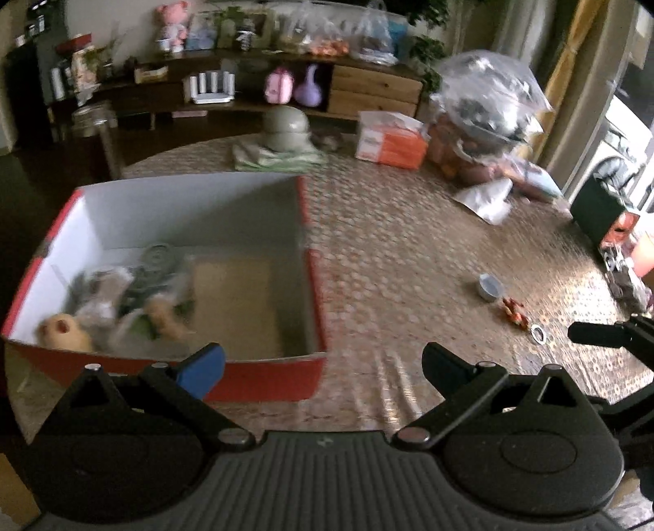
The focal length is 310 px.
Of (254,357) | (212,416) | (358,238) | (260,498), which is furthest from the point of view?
(358,238)

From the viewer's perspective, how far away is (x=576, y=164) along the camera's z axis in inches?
49.17

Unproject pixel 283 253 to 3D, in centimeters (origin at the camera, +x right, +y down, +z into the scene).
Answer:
(-5.4, -1.6, 37.9)

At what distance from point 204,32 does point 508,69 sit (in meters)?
1.821

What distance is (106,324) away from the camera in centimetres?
23.3

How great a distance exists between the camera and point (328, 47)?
1.399m

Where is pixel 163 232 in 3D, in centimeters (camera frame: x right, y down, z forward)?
(-20.5, -4.2, 34.4)

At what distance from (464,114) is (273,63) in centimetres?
157.2

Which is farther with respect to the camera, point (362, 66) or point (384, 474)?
point (362, 66)

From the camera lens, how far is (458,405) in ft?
0.230

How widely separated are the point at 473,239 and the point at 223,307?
405 mm

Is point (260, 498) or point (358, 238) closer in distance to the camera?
point (260, 498)

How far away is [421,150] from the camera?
0.553m

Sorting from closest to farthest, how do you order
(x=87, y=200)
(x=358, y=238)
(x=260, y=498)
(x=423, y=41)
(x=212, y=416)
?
(x=260, y=498) → (x=212, y=416) → (x=87, y=200) → (x=358, y=238) → (x=423, y=41)

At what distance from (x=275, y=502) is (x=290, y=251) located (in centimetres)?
34.7

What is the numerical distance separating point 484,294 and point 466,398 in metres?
0.353

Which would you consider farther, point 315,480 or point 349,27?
point 349,27

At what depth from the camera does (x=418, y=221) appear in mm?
477

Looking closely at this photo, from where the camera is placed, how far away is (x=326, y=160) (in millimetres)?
563

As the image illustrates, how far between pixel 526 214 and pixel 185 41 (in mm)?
2028

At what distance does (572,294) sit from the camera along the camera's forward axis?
42.3 cm

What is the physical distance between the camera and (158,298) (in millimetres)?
239

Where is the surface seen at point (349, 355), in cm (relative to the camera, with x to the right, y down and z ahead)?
(2.3, 9.2, 30.5)
